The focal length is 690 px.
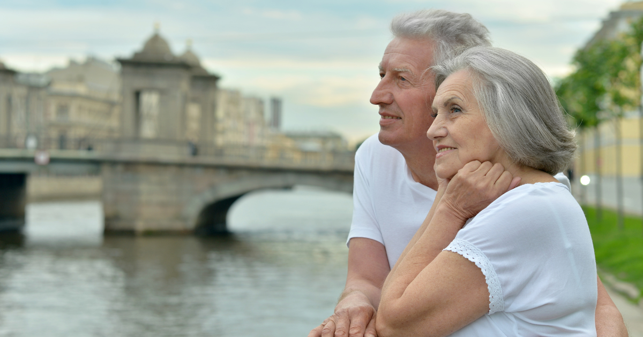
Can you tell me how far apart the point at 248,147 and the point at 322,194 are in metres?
50.3

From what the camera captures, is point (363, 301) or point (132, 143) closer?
point (363, 301)

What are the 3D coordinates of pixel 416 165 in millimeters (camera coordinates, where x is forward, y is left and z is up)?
(2230, -305, 9)

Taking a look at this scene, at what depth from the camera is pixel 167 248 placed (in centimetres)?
2341

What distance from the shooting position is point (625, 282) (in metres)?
10.2

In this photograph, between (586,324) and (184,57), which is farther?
(184,57)

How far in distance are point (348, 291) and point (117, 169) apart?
2609cm

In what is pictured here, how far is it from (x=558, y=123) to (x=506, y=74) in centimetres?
18

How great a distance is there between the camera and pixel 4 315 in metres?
13.6

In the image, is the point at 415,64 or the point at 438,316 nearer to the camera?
the point at 438,316

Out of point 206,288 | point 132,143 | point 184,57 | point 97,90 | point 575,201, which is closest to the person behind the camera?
point 575,201

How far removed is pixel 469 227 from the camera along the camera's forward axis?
5.01 feet

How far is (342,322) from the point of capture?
6.31 ft

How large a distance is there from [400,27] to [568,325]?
1100 millimetres

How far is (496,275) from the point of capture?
150 cm

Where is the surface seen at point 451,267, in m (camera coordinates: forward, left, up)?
(1.52, -0.28, -0.22)

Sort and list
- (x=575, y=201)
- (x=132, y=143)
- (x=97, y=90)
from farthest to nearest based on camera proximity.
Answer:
(x=97, y=90) → (x=132, y=143) → (x=575, y=201)

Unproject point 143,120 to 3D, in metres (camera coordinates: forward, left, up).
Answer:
(57.88, 14.80, 4.00)

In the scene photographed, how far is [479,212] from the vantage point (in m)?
1.59

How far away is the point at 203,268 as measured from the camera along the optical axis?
19.4m

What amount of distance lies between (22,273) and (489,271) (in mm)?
18954

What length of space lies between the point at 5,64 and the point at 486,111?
35.9 m

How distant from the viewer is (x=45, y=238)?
26.1 meters
